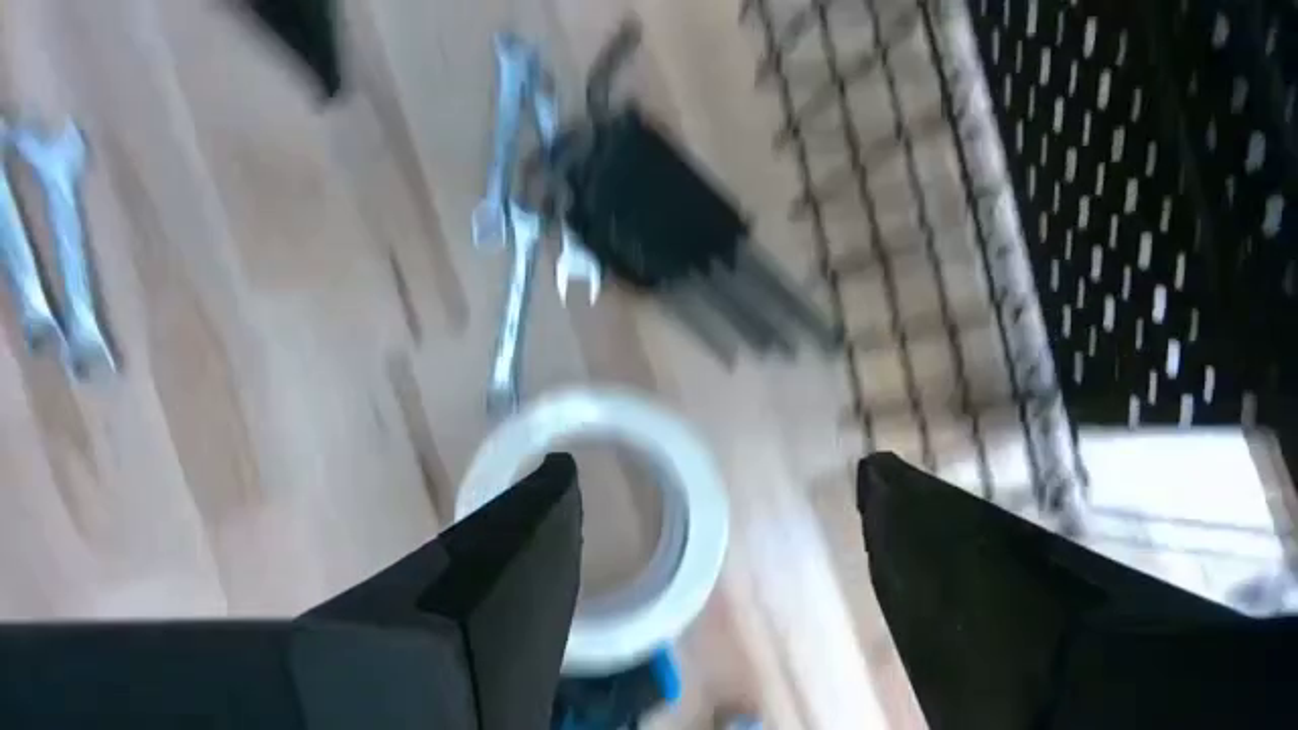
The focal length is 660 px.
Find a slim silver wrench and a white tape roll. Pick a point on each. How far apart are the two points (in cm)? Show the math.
Slim silver wrench: pixel (55, 153), depth ≈ 27.3 cm
White tape roll: pixel (629, 621), depth ≈ 27.7 cm
Gap in the image plane ≈ 31.2 cm
Depth gap = 27.7 - 27.3 = 0.4 cm
Distance = √(gap in the image plane² + depth gap²) = √(31.2² + 0.4²) = 31.2 cm
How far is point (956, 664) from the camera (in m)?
0.08
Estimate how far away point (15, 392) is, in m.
0.26
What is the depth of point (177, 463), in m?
0.27
